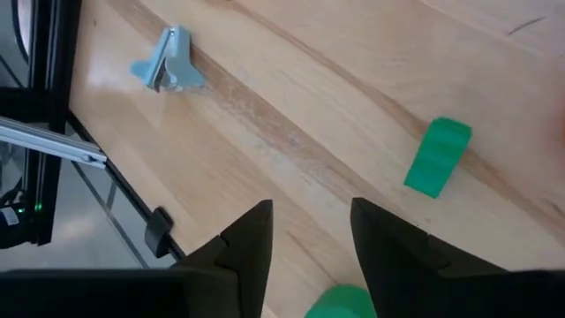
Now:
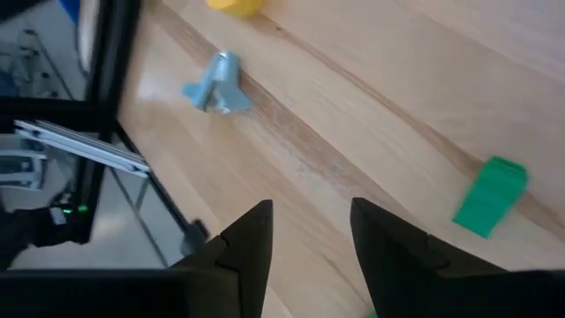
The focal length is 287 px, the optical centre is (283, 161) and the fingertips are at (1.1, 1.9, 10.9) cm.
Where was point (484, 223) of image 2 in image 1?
[433, 184]
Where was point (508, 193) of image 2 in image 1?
[453, 152]
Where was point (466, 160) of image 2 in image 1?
[416, 123]
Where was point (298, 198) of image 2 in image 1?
[259, 176]
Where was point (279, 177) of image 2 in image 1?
[238, 155]
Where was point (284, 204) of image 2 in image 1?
[245, 183]
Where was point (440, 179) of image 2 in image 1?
[391, 144]
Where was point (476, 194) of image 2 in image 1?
[425, 156]
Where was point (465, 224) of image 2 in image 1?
[416, 187]
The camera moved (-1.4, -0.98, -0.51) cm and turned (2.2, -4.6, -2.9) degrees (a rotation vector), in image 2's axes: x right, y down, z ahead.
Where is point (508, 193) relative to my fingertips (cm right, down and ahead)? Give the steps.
Same point in image 1: (453, 152)
Lens distortion: small, but the shift is too small to rely on once the turn is undone
Estimated depth ≈ 12.7 cm
Right of the camera = (x - centre x) * depth / focal length = (508 - 283) * 12.7 / 287 = 10.0 cm
Down from the camera = (y - centre y) * depth / focal length = (193 - 161) * 12.7 / 287 = 1.4 cm
From the fingertips = (right, down, depth) - fingertips = (10.0, 1.4, 12.7) - (1.1, 1.9, 10.9) = (8.9, -0.5, 1.8) cm
Is that point where the fingertips would close? no
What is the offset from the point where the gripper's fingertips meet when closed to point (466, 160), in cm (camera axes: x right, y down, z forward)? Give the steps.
Same point in image 1: (416, 123)
Lens distortion: small
Corrected for the turn = (416, 123) rotated by (-2.2, 4.6, 2.9) degrees = (446, 140)
Disparity in x = 446 - 466 = -20 px
Pixels from centre = 446 - 283 = 163 px
Depth = (focal length * move right - pixels from centre * move ahead) / disparity = (287 * (-1.4) - 163 * (-0.51)) / (-20) = (-401.8 - (-83.13)) / (-20) = -318.67 / (-20) = 15.9 cm
Right of the camera = (x - centre x) * depth / focal length = (466 - 283) * 15.9 / 287 = 10.1 cm
Down from the camera = (y - centre y) * depth / focal length = (160 - 161) * 15.9 / 287 = -0.1 cm
From the fingertips = (right, down, depth) - fingertips = (10.1, -0.1, 15.9) - (1.1, 1.9, 10.9) = (9.0, -2.0, 5.0) cm
Is that point where the fingertips would close? no
